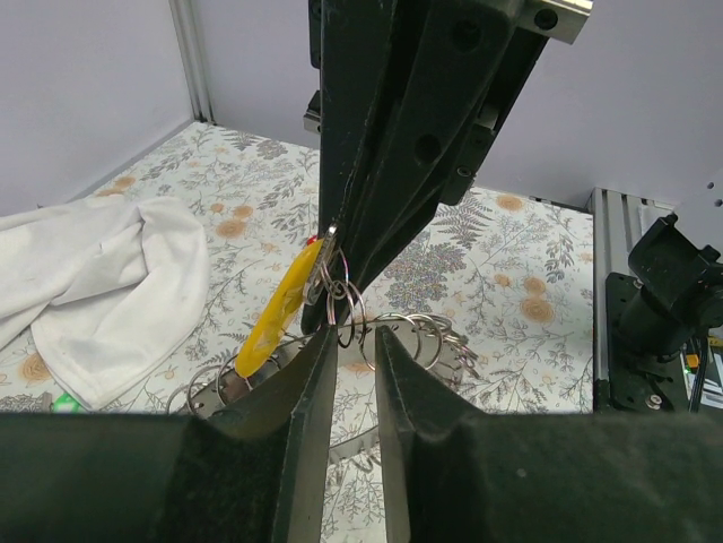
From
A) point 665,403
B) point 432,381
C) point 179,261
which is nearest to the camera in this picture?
point 432,381

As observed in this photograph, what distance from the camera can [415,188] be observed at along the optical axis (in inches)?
5.33

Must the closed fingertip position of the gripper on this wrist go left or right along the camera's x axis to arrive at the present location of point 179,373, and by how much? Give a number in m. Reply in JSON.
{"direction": "left", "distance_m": 0.179}

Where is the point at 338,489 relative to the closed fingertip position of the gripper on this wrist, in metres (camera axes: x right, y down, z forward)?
(-0.018, 0.156, 0.212)

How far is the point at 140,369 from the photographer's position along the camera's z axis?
0.423m

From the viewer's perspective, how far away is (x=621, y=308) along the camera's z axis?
50.8 cm

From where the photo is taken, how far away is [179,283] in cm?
49.4

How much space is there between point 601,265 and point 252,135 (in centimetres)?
60.4

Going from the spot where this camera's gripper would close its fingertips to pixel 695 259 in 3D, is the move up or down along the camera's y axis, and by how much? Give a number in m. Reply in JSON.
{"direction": "up", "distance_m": 0.033}

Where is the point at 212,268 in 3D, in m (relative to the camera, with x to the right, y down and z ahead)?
(-0.186, -0.011, 0.539)

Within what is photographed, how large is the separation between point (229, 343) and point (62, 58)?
0.465m

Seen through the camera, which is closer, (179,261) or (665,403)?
(665,403)

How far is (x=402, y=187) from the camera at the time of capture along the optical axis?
136 millimetres

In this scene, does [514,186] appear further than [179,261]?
Yes

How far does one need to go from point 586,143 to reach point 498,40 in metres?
0.660

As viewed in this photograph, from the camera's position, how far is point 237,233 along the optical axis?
1.937ft

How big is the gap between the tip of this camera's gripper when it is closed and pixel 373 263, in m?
0.032

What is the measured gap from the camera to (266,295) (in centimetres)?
51.2

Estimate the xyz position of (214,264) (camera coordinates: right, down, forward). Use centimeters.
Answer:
(-18.6, -1.6, 54.4)

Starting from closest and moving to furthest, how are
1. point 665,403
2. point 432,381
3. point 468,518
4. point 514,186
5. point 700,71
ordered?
point 468,518 → point 432,381 → point 665,403 → point 700,71 → point 514,186

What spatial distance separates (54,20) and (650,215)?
874 mm

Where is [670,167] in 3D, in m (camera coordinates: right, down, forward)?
(0.462, -0.165, 0.655)

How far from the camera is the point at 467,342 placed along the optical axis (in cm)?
47.7

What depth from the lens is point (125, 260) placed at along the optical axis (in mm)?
486

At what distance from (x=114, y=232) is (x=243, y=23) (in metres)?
0.452

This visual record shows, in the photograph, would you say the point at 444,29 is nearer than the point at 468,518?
No

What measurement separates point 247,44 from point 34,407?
2.082ft
